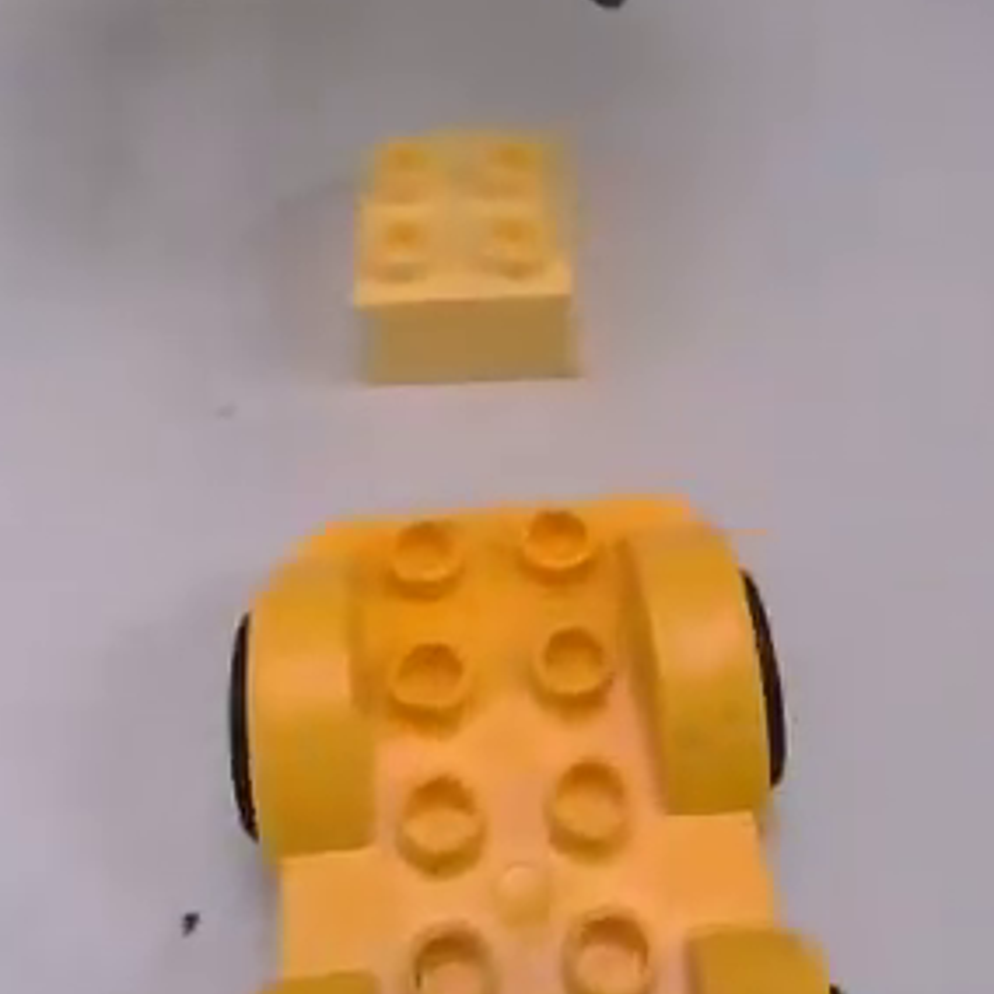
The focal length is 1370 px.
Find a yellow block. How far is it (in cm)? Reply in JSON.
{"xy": [467, 260], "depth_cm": 20.6}
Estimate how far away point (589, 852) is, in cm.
14.5
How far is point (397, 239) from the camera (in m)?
0.206
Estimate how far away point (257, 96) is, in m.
0.258
